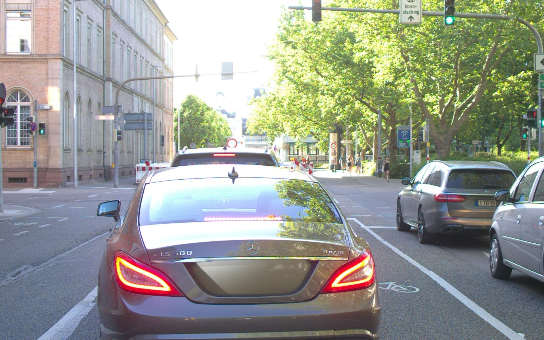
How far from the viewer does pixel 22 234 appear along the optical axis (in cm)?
1931

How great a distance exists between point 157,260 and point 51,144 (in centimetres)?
3981

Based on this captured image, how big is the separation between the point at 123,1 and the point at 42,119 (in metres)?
17.9

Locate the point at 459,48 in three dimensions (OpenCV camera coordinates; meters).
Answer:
(9.10, -5.61, 46.57)

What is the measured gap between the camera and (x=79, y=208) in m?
28.0

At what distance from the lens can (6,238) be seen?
18.4m

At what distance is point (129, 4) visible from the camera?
200ft

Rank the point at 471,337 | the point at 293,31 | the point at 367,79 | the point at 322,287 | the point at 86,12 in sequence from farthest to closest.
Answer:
the point at 293,31, the point at 367,79, the point at 86,12, the point at 471,337, the point at 322,287

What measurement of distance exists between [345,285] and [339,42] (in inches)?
2410

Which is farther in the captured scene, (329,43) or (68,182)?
(329,43)

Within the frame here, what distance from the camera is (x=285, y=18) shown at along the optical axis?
233 feet

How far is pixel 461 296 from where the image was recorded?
1064cm

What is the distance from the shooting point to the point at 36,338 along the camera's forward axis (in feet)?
26.9

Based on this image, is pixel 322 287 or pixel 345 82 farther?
pixel 345 82

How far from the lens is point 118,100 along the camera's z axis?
186 feet

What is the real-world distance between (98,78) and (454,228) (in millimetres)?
38261

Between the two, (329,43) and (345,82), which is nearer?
(345,82)

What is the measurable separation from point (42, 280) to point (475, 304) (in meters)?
5.30

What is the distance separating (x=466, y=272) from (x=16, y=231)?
10656 mm

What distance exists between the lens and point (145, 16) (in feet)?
227

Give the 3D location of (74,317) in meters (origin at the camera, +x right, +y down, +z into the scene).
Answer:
(-1.88, 1.44, 9.31)

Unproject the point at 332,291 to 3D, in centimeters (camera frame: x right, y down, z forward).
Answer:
(36, 70, 552)

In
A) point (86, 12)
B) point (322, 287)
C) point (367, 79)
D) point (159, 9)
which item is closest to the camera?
point (322, 287)
